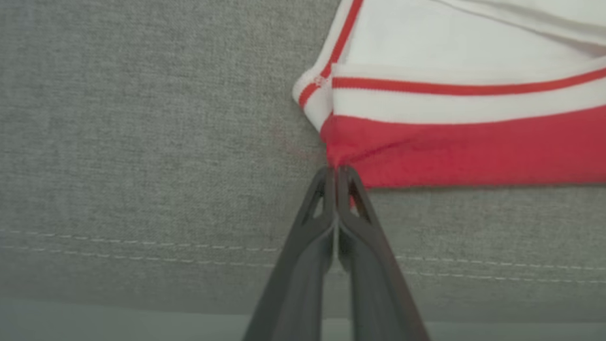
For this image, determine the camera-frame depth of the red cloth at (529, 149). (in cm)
11.9 cm.
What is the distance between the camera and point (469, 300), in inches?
5.1 in.
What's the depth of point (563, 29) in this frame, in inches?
4.5 in.
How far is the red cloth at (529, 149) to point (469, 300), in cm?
6.7 cm.
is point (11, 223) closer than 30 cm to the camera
Yes.
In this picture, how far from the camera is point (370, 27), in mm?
119 mm.
